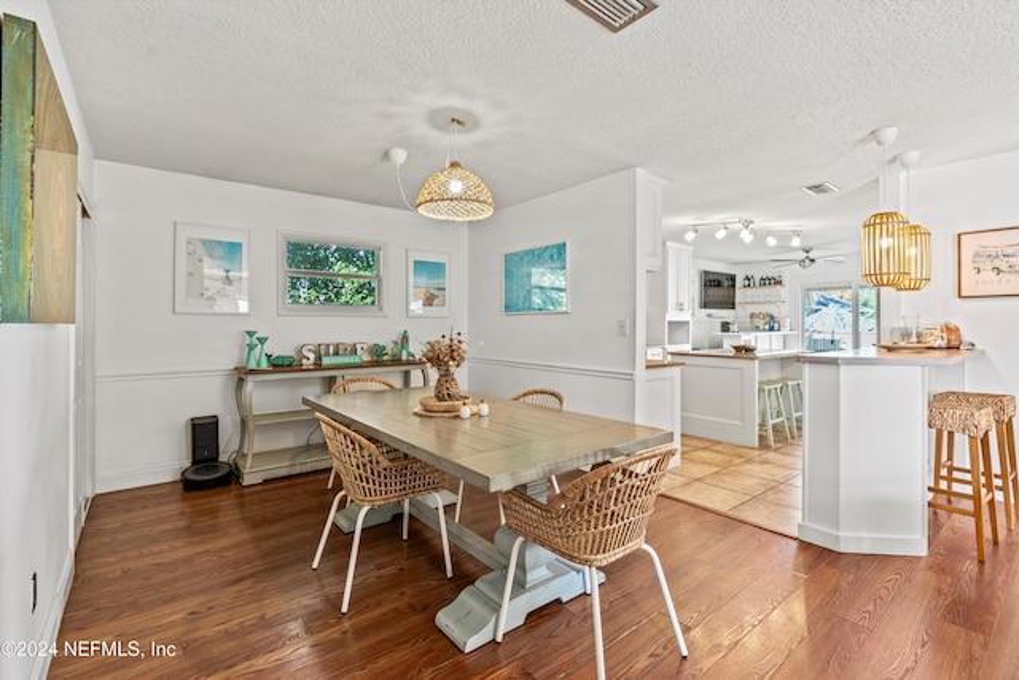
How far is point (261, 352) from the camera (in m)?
3.955
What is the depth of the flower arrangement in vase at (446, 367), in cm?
265.8
